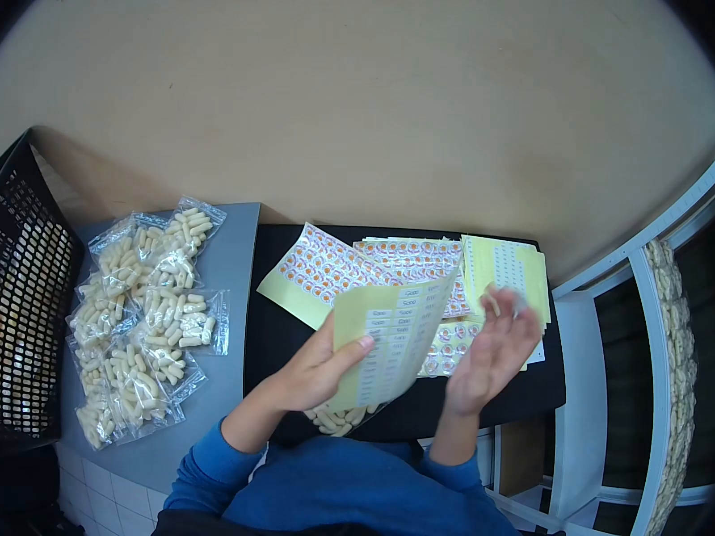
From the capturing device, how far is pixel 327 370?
196 millimetres

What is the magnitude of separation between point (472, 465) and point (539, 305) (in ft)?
1.267

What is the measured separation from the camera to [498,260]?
519 mm

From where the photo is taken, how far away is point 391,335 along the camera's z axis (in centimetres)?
22.5

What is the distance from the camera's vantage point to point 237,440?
204mm

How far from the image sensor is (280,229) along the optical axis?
1.632 ft

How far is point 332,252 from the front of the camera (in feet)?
1.607

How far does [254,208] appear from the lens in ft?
1.447

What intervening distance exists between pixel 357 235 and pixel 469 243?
22.6 centimetres

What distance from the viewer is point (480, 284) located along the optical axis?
0.495 meters

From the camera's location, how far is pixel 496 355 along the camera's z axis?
8.43 inches

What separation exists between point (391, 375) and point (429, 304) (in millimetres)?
90

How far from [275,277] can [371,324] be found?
29.6cm

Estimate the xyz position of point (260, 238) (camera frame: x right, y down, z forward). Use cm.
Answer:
(-17.7, -5.6, 48.3)

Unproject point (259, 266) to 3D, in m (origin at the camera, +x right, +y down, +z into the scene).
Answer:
(-0.175, -0.004, 0.472)

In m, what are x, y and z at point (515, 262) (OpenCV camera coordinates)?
(0.342, -0.015, 0.526)
